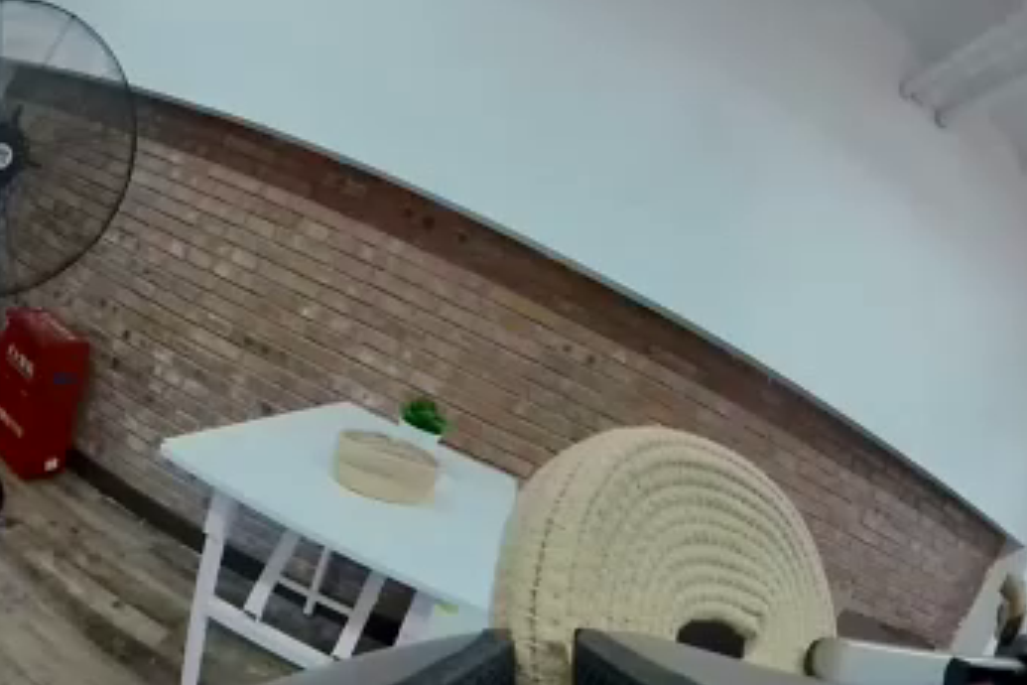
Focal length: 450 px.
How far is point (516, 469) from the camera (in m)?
1.45
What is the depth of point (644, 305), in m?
1.33
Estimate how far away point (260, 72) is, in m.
1.13
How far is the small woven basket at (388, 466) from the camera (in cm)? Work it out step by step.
Actual size ~ 18.9 cm
Opposite edges: (334, 455), (432, 480)
Size in the image = sqrt((432 - 334)**2 + (480 - 455)**2) = 101 px
Distance from the camera = focal length * actual size / size in the image = 450 * 18.9 / 101 = 84.2 cm
